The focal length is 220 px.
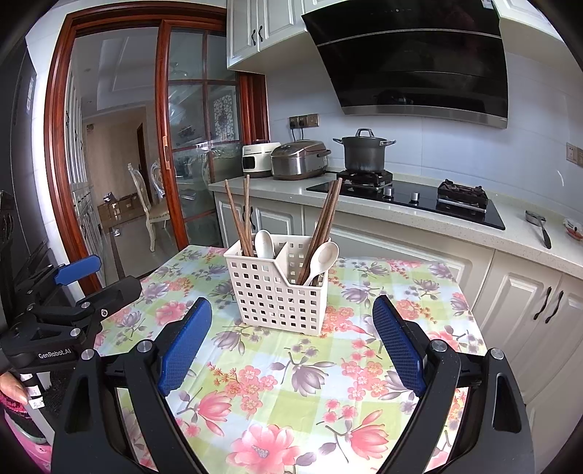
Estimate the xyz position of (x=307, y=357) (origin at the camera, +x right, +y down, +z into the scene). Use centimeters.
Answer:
(2.2, 18.1, 31.6)

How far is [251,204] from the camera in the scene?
117.3cm

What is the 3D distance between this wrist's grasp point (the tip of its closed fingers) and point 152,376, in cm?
8.9

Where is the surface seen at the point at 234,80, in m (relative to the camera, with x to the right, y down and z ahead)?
(-0.468, -1.284, 1.420)

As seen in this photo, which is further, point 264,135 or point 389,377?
point 264,135

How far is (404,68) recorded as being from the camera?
0.69 metres

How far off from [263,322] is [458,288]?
445 millimetres

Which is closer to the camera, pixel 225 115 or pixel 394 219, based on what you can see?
pixel 394 219

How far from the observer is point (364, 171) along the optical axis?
2.993 ft

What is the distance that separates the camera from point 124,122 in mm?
3679

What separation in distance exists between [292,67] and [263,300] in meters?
1.64

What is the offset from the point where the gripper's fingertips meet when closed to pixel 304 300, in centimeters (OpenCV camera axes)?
(1.6, 5.1, 19.3)

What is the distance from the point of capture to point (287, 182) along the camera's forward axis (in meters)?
1.18

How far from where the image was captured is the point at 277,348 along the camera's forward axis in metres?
0.34

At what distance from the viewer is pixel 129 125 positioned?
390.0 centimetres

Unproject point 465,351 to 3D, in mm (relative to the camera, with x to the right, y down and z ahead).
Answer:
(295, 189, 264)

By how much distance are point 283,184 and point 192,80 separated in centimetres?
108.6

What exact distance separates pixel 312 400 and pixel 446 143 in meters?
1.21

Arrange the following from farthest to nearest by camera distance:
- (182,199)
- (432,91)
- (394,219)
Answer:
(182,199)
(432,91)
(394,219)

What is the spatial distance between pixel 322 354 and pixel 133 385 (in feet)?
1.03

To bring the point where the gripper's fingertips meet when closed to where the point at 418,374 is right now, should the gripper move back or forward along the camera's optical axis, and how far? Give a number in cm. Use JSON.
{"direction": "back", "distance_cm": 6.7}

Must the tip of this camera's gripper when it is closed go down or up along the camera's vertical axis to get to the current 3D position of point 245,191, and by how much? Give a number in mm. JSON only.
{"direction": "up", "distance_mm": 121}

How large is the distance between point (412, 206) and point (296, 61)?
1276 millimetres

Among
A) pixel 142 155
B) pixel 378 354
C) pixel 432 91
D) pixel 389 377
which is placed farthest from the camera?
pixel 142 155

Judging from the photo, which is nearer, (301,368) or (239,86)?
(301,368)

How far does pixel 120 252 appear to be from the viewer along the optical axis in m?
2.48

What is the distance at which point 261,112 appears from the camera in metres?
1.58
